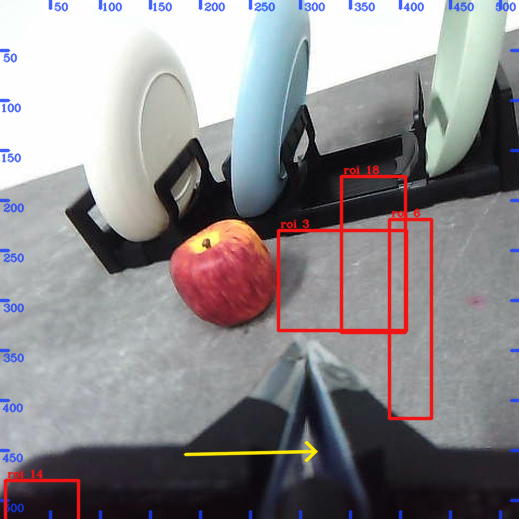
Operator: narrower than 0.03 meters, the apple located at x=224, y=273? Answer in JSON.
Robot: {"value": false}
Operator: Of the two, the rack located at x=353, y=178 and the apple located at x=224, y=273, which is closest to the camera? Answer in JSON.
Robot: {"value": "apple"}
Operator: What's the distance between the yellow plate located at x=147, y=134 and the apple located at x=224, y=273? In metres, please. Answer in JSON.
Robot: {"value_m": 0.170}
